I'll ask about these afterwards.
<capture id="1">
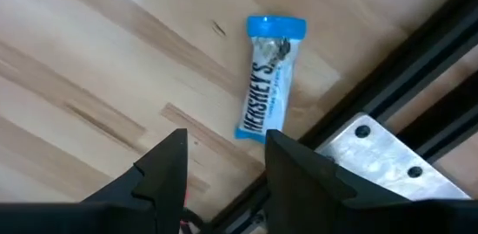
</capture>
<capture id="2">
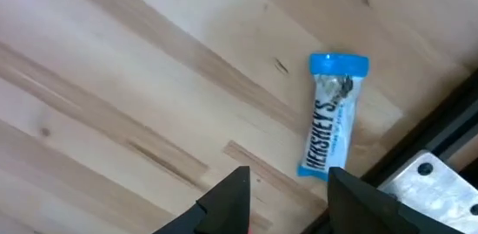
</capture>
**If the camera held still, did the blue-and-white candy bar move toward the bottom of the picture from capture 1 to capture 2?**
yes

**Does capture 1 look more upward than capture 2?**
no

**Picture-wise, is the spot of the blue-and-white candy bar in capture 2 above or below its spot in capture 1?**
below

